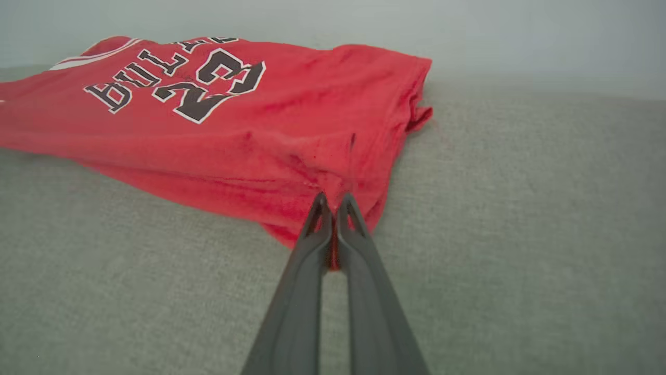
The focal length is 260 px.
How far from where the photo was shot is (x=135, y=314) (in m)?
0.136

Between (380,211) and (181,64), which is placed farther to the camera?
(181,64)

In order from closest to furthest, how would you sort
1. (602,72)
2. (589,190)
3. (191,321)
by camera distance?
(191,321) < (589,190) < (602,72)

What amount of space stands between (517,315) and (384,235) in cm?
7.8

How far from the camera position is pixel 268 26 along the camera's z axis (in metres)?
0.359

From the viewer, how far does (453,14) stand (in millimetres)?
299

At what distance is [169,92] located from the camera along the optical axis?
0.729 ft

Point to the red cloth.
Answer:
(234, 140)

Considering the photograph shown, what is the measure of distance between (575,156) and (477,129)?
7.0cm

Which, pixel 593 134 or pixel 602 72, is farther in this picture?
pixel 602 72

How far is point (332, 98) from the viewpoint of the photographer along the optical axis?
8.16 inches

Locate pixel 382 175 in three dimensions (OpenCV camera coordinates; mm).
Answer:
(33, -5, 164)

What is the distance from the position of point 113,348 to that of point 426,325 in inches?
6.45

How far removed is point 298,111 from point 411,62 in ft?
0.369

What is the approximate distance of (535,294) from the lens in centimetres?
13.0

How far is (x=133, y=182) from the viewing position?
0.603 ft

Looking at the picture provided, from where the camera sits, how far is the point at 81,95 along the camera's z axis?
0.221 meters

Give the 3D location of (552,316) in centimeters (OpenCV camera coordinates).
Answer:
(11.4, 6.8, 12.4)
